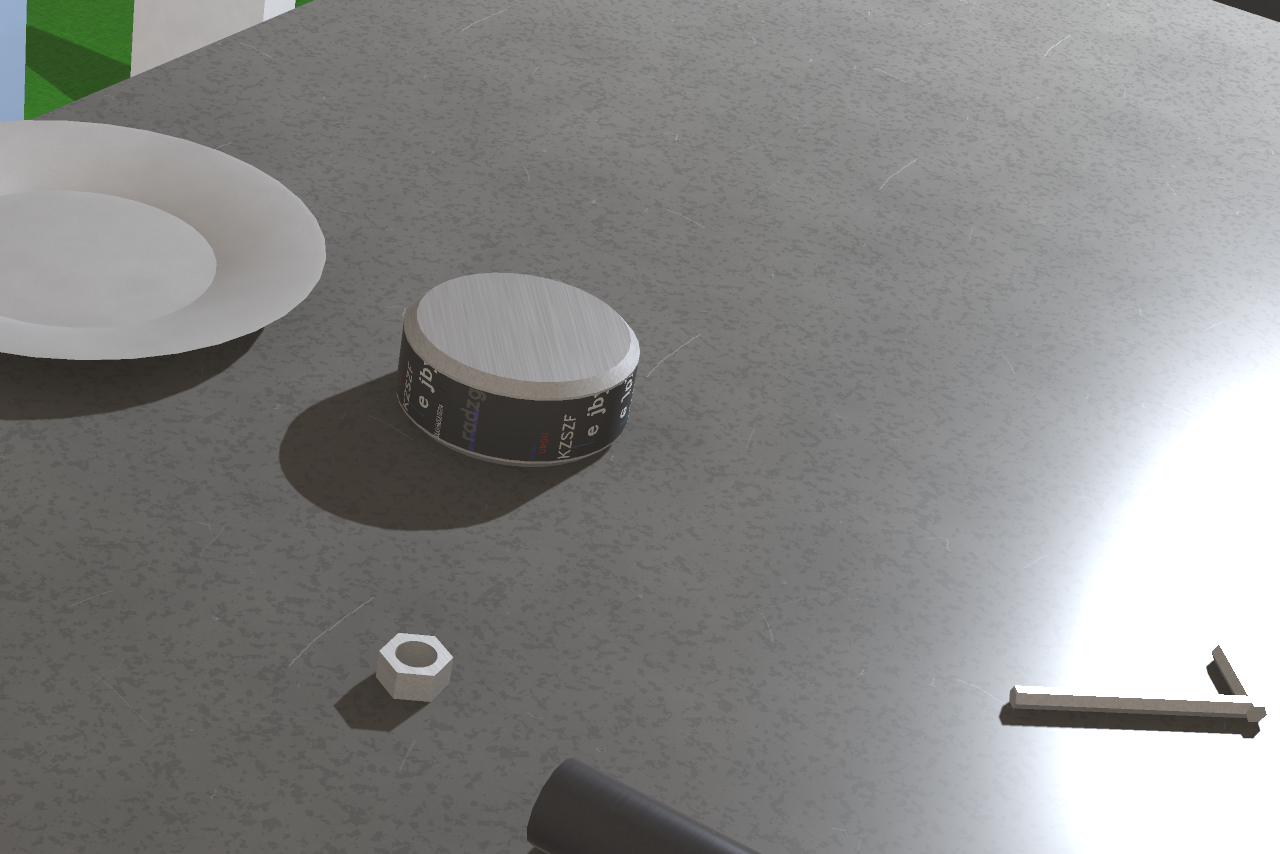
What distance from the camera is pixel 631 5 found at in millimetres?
1185

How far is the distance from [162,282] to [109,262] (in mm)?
24

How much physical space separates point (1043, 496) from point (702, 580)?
15.4 cm

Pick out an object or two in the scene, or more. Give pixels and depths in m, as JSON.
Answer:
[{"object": "hex key", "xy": [1153, 701], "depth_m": 0.726}, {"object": "can", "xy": [516, 369], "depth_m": 0.779}]

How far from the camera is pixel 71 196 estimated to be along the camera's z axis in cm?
89.7

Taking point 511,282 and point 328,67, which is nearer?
point 511,282

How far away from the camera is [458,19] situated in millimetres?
1129

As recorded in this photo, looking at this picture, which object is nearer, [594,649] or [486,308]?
[594,649]

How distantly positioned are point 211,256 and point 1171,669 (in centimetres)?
39.2

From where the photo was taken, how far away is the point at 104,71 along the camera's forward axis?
10.550ft

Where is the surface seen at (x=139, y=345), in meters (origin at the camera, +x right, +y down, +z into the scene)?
(-0.175, -0.029, 0.793)

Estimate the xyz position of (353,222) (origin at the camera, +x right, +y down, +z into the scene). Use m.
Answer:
(-0.117, -0.084, 0.927)

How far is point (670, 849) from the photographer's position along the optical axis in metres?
0.601

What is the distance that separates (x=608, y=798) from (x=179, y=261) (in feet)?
1.139

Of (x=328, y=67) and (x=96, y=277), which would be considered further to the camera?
(x=328, y=67)

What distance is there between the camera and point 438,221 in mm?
940

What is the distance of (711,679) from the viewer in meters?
0.707

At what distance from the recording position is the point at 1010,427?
34.36 inches
